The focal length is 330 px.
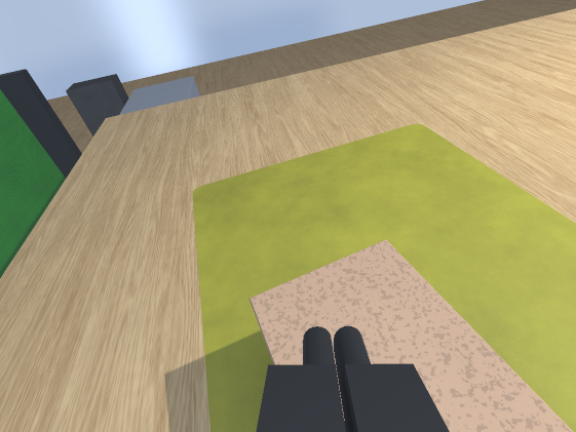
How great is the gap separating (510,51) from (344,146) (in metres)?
0.447

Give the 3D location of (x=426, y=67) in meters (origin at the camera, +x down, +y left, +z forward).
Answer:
(-0.291, -0.273, 0.646)

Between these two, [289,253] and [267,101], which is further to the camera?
[267,101]

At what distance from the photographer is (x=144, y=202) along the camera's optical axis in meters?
0.441

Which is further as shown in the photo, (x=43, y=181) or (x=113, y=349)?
(x=43, y=181)

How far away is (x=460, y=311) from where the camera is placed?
0.241m

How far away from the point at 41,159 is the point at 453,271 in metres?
0.857

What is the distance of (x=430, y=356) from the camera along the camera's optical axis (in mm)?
154

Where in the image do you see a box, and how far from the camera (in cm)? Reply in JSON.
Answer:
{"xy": [426, 340], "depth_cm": 16.1}

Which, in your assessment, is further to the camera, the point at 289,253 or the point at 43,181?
the point at 43,181

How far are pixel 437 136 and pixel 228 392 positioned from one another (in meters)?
0.394

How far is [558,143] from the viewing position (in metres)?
0.381

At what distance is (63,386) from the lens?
25.4 cm

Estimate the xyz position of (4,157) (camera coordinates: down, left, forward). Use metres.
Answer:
(-0.111, 0.542, 0.648)

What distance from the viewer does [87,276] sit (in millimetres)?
347

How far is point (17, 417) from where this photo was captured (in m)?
0.241

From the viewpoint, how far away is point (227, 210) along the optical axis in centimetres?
39.2

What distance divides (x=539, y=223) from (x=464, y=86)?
34.4 cm
